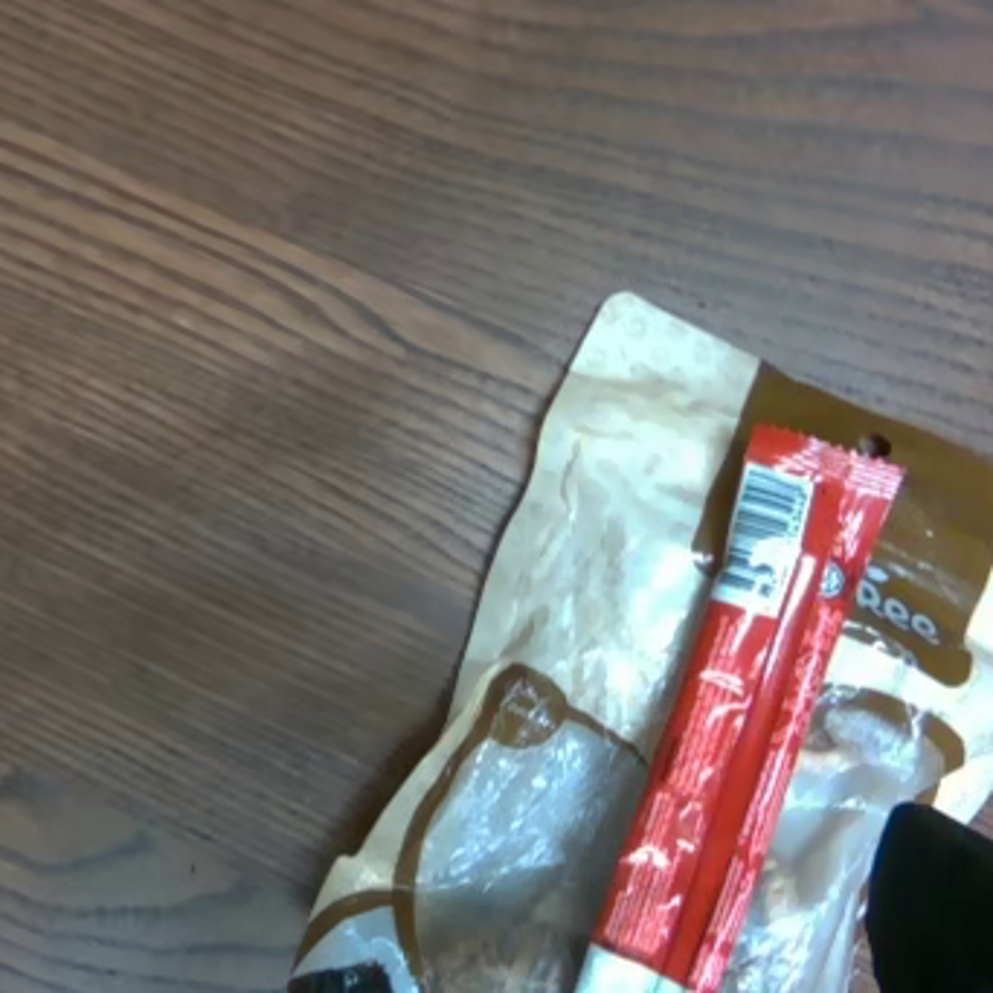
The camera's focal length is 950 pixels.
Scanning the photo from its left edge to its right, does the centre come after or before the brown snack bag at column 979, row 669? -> before
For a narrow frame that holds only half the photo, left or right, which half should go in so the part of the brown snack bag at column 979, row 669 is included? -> right
